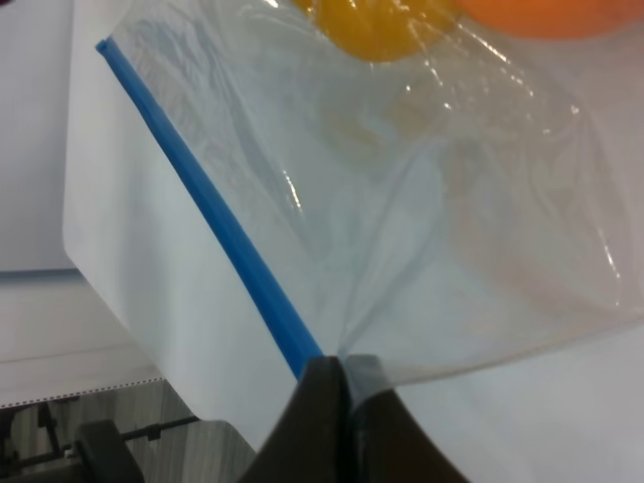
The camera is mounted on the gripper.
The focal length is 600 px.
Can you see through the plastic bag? Yes, it's see-through.
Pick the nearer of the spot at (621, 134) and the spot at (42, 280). spot at (621, 134)
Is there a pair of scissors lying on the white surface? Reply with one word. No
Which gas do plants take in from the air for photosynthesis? Carbon dioxide.
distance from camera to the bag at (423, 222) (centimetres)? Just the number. 26.1
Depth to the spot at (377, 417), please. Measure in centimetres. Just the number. 9.2
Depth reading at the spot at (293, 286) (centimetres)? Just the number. 33.4
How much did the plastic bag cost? Can't tell from the photo.
